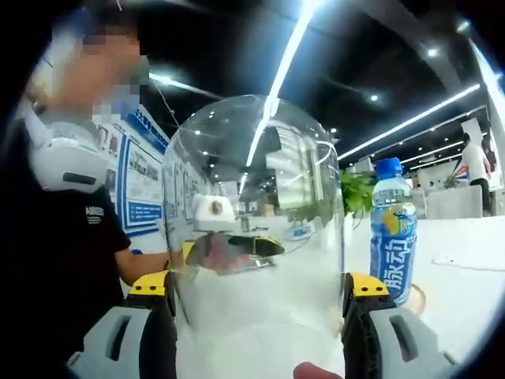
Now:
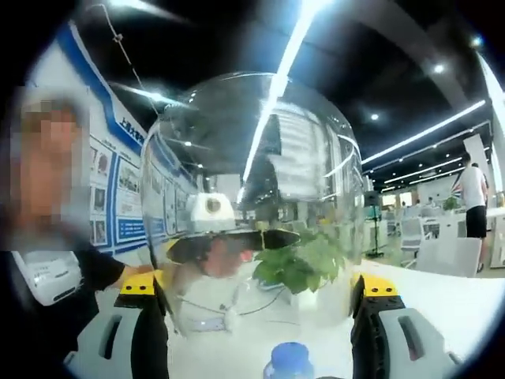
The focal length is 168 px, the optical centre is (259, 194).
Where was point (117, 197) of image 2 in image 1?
[127, 179]
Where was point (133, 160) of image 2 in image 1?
[143, 145]
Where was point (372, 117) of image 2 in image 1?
[371, 98]
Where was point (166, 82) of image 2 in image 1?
[175, 66]
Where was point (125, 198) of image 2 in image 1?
[135, 181]
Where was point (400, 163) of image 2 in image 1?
[400, 147]
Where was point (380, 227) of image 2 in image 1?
hidden
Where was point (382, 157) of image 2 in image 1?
[382, 140]
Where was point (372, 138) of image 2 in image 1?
[373, 120]
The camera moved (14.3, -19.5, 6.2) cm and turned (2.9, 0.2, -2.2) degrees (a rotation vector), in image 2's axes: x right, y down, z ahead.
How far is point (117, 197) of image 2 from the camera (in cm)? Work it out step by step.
In image 1: (127, 179)
Lens distortion: too large to triangulate
Depth ≈ 149.5 cm
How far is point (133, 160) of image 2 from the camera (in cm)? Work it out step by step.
In image 1: (143, 145)
Lens distortion: too large to triangulate
Depth ≈ 189.2 cm
